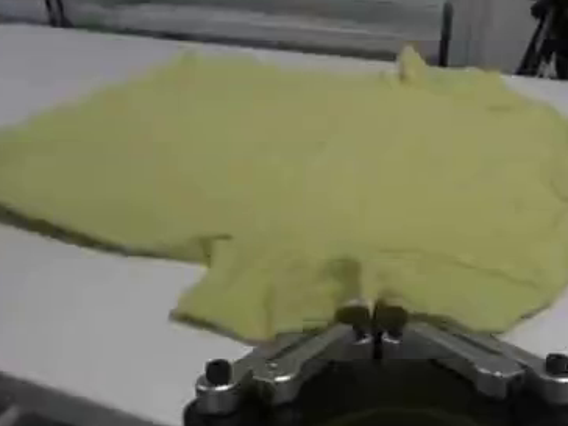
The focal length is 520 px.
Q1. Looking at this photo, what's the depth of the spot at column 440, row 53 in inches? Roughly is fine. Write numbers in words.
A1. thirty-nine inches

Q2. Quick one: depth of the spot at column 158, row 248 in inches? Roughly is fine. Write numbers in words.
A2. thirteen inches

Q3. How far does the spot at column 200, row 272 lie from the point of view of this shot in inches? Roughly is fine. Write numbers in words.
A3. twelve inches

Q4. From where this photo was taken, how far away is the spot at column 114, row 289 in inches? Roughly is fine. Write numbers in words.
A4. twelve inches

Q5. Straight-line distance, the spot at column 114, row 289 to the spot at column 440, row 53 in inches? Roughly is fine. Write numbers in words.
A5. thirty-four inches

Q6. What's the distance from my viewpoint to the spot at column 16, row 223 in inches? Roughly is fine. Write numbers in words.
A6. fifteen inches

Q7. Tell me if the spot at column 25, row 323 is farther away than the spot at column 223, row 85. (Y/N)
A7. N

Q8. How far is the spot at column 223, row 85 to the spot at column 200, row 272 in inches? Roughly is fine. Write numbers in words.
A8. fourteen inches

